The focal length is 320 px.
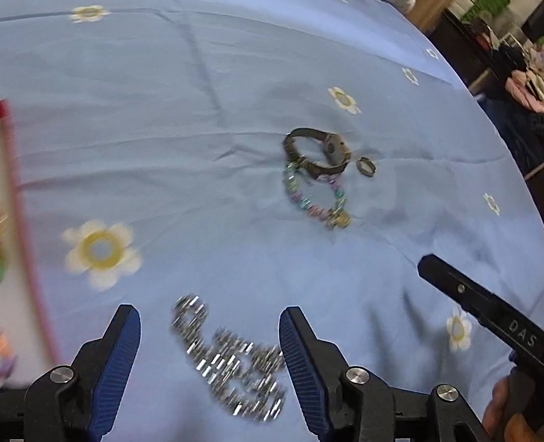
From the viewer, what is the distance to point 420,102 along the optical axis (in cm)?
53.0

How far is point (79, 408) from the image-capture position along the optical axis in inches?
2.31

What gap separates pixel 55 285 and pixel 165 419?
0.100 m

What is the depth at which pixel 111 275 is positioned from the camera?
0.173 metres

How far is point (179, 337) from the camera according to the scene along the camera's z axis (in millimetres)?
174

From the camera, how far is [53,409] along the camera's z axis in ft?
0.170

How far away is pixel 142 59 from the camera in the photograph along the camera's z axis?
270mm

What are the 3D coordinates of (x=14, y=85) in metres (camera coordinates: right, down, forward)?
(-0.216, -0.125, 0.196)

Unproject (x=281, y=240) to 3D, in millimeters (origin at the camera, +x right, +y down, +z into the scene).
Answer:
(7, 14, 242)

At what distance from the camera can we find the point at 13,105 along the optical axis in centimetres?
18.8

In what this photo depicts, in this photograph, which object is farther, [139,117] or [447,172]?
[447,172]

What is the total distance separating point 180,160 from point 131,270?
3.76 inches

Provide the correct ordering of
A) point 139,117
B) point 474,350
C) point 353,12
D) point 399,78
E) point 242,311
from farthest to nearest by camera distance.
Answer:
1. point 353,12
2. point 399,78
3. point 474,350
4. point 139,117
5. point 242,311

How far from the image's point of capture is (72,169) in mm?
192

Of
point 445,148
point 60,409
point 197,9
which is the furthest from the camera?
point 445,148

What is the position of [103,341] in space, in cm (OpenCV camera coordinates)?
(-5.0, 3.7, 8.3)

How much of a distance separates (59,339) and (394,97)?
53.9 centimetres

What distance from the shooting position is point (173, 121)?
0.250 metres

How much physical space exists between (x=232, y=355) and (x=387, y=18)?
0.971 metres

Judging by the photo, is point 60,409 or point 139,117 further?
point 139,117

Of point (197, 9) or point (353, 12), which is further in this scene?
point (353, 12)

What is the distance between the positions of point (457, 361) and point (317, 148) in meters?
0.256

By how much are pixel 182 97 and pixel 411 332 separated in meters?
0.290
